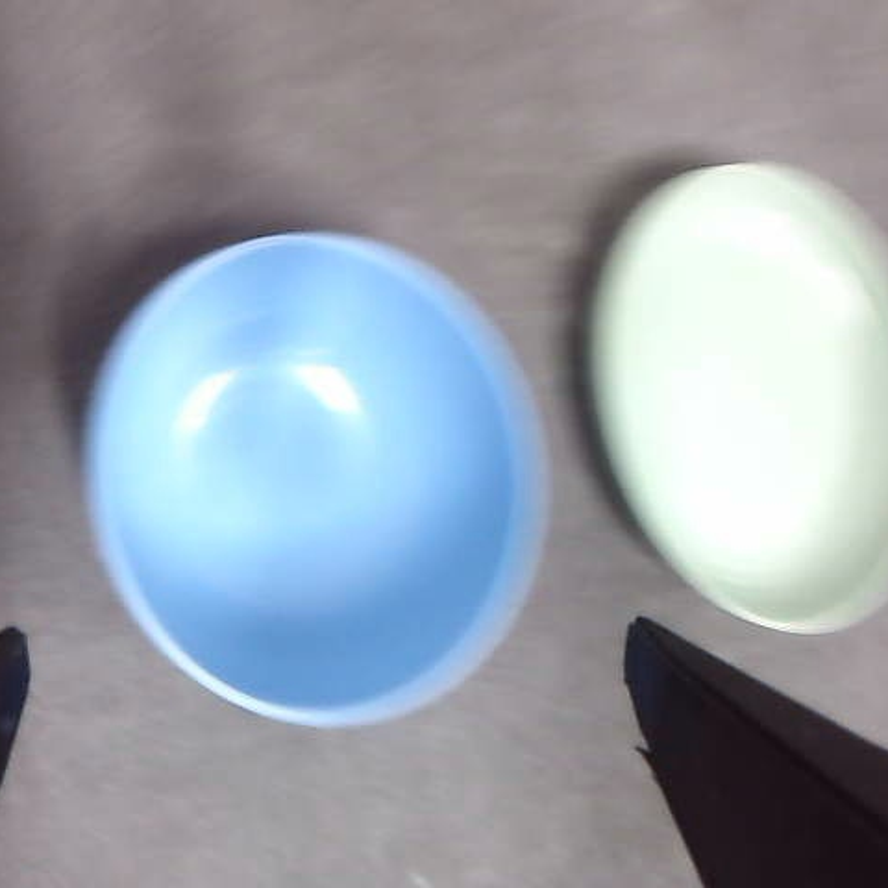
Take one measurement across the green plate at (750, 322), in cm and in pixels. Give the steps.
Actual span ~ 19.9 cm
Edges: (749, 165), (749, 618)
Span in pixels = 618 - 165 = 453 px
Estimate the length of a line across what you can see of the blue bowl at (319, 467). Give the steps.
Actual span ~ 14.0 cm
Edges: (315, 234), (315, 724)
Span in pixels = 724 - 234 = 490 px
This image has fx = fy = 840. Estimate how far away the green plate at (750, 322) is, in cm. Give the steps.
Distance from the camera = focal length * actual span / span in pixels = 840 * 19.9 / 453 = 36.9 cm
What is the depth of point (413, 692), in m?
0.241
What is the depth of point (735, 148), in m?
0.407
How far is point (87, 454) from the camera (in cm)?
26.7
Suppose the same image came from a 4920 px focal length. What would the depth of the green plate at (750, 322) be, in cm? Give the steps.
Distance from the camera = focal length * actual span / span in pixels = 4920 * 19.9 / 453 = 216.1 cm
